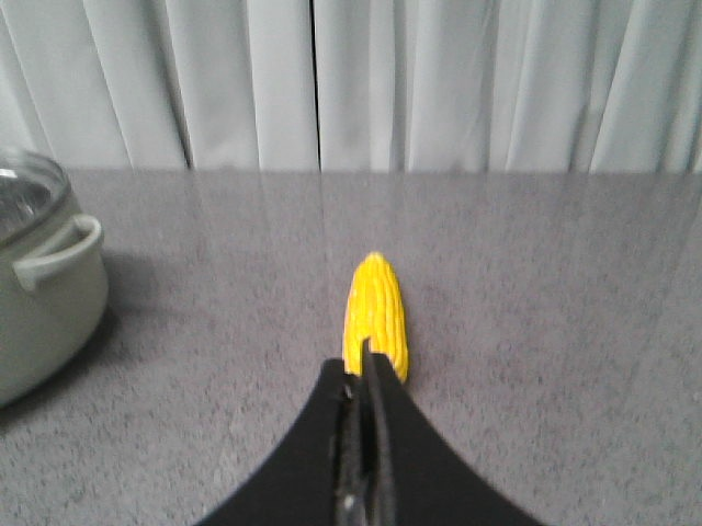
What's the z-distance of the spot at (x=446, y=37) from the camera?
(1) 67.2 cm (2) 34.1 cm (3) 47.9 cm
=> 1
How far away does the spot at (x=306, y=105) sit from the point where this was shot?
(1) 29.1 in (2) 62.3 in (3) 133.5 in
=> 1
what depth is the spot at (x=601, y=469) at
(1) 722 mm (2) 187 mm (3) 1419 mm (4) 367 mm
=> 4
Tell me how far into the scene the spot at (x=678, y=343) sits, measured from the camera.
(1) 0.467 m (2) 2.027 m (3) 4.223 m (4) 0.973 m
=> 1
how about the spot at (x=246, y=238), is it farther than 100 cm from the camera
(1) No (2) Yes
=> 1
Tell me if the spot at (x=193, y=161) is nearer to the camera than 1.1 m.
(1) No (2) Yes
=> 2
